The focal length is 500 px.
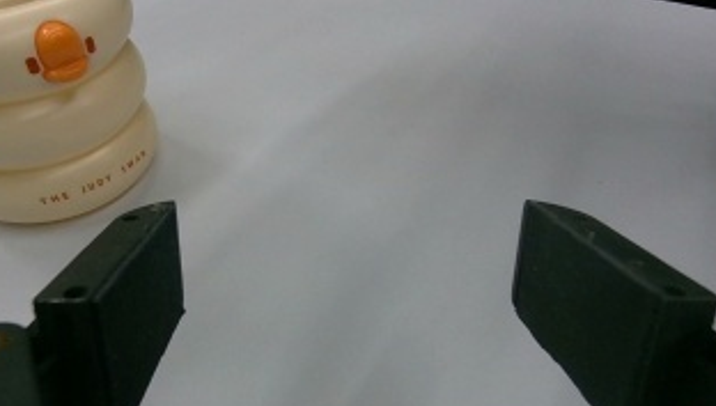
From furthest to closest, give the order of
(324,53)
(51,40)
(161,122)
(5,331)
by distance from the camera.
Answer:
(324,53)
(161,122)
(51,40)
(5,331)

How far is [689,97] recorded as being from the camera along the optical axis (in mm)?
359

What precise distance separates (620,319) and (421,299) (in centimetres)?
13.9

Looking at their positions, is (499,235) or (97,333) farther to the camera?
(499,235)

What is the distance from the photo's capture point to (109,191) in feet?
0.724

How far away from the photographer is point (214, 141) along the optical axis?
279 mm

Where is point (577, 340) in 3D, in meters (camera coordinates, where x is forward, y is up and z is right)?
(0.089, -0.023, 0.037)

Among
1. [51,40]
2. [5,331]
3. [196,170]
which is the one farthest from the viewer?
[196,170]

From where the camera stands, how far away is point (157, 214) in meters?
0.088

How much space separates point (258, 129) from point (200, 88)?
0.061 meters

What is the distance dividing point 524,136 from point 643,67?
0.147 m

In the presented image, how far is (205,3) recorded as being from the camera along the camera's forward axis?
0.414 m

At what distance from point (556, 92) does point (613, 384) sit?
1.003 feet

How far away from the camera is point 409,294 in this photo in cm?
21.6

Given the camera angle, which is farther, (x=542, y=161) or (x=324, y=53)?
(x=324, y=53)

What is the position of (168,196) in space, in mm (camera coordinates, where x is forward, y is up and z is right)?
(243, 4, -96)

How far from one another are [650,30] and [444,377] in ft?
1.253

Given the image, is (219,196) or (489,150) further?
(489,150)

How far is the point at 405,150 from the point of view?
29.0 cm

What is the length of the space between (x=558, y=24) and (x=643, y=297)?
0.414 metres

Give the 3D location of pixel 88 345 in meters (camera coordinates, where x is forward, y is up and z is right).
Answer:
(0.062, -0.019, -0.035)

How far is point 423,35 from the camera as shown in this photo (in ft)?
1.316

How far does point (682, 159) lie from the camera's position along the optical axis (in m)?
0.309
